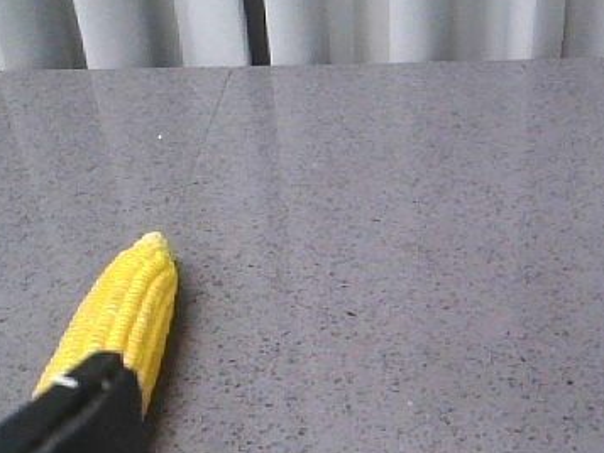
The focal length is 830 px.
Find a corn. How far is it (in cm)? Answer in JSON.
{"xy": [124, 318], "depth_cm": 40.6}
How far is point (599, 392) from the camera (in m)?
0.420
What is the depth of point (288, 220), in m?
0.560
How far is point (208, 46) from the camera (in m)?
0.781
